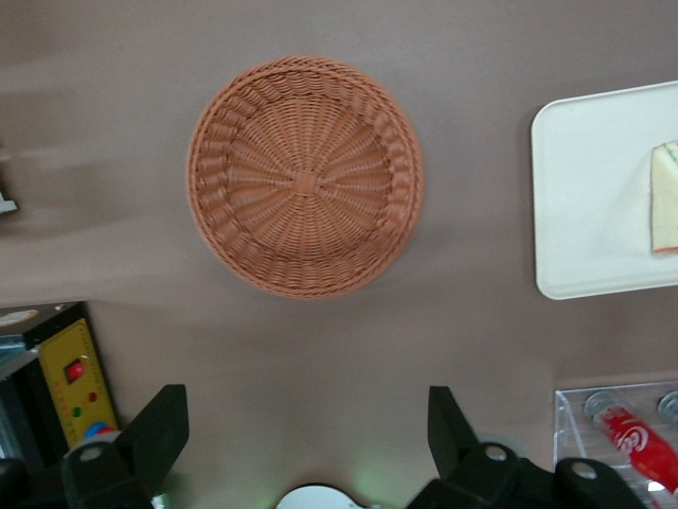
the reddish-brown wicker basket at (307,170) horizontal side vs hand: Left.
the reddish-brown wicker basket ahead of fingertips along the approach axis: 401 mm.
tool-frame up/down offset to the reddish-brown wicker basket: Up by 106 mm.
